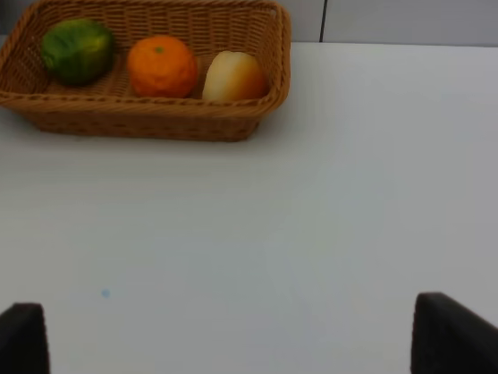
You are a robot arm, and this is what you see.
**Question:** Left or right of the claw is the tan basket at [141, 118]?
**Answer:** Left, judging by the image.

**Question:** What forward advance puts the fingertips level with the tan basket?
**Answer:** Roughly 40.5cm ahead of the tips.

